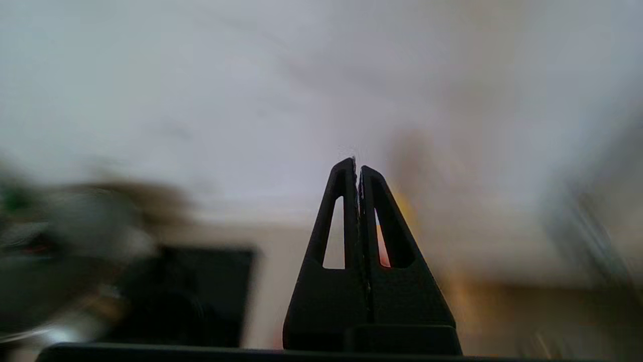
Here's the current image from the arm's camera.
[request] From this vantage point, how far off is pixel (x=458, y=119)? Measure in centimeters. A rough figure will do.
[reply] 45 centimeters.
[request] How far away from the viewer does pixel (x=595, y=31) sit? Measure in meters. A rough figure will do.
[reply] 0.36 meters.
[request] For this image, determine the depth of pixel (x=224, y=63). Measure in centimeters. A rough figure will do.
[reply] 42 centimeters.
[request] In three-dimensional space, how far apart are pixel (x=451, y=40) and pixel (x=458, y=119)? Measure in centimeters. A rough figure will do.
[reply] 11 centimeters.
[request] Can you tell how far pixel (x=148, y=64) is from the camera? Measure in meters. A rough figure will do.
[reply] 0.43 meters.
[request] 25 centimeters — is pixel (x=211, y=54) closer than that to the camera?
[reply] No.
